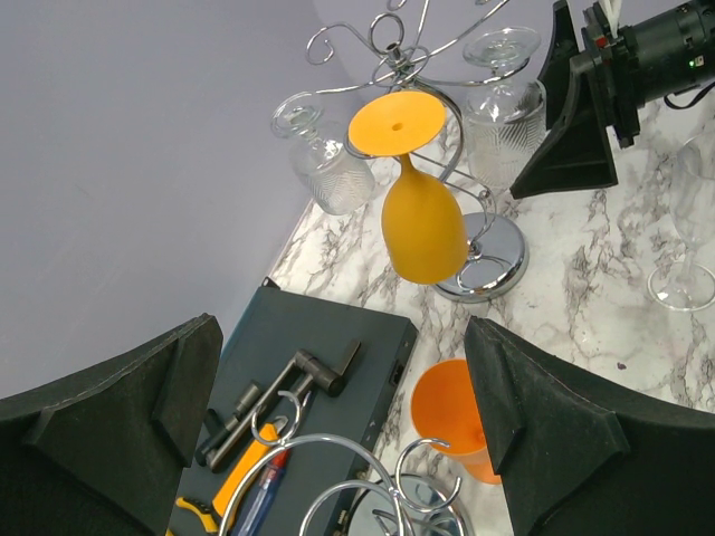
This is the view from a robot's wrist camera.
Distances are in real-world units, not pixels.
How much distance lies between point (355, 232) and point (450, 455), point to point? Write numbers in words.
forty-eight centimetres

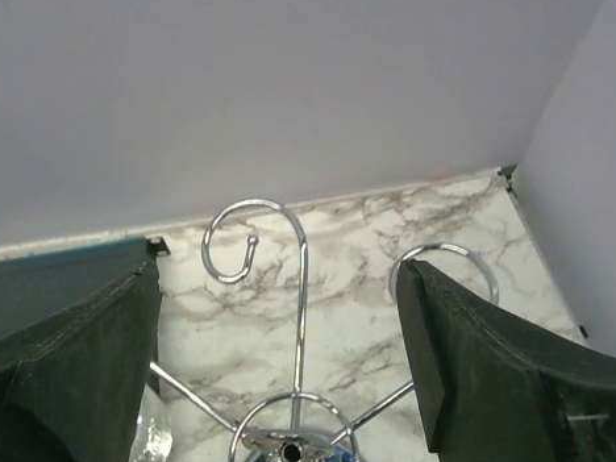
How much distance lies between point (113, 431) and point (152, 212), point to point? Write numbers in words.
fifty-six centimetres

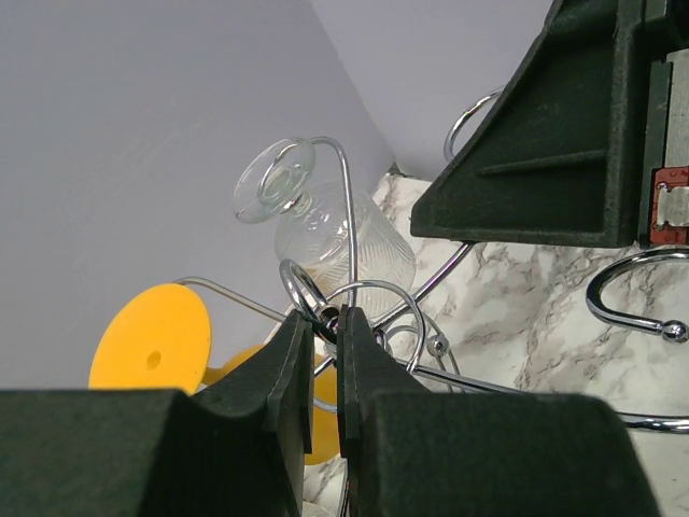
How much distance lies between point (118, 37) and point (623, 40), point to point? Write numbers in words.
forty-seven centimetres

